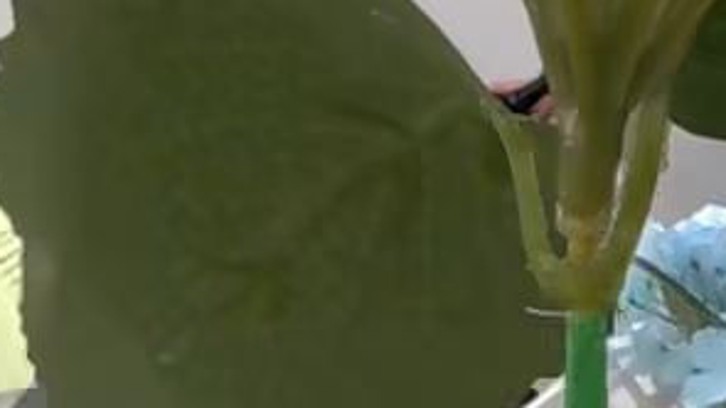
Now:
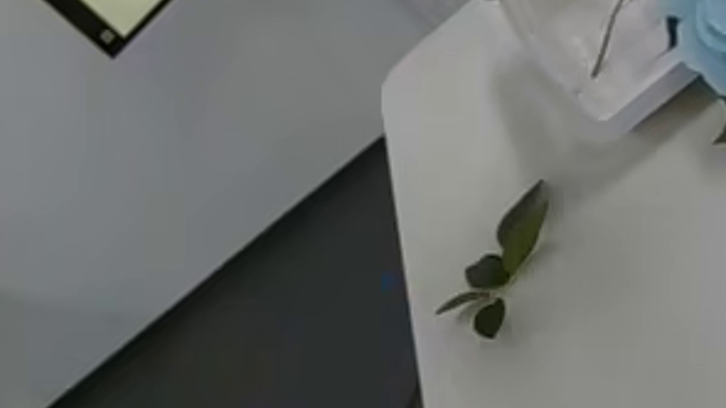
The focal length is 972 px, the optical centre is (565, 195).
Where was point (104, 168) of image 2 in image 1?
out of view
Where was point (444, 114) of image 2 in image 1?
out of view
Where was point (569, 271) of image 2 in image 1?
out of view
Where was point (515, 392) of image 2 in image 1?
out of view
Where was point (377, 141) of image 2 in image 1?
out of view
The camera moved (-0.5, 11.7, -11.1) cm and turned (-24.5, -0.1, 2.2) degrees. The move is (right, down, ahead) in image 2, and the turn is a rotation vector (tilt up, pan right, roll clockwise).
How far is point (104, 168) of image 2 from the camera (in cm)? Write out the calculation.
In image 1: out of view, so can't triangulate
Estimated depth ≈ 269.7 cm
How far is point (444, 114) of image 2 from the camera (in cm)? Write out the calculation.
In image 1: out of view, so can't triangulate
Estimated depth ≈ 98.2 cm
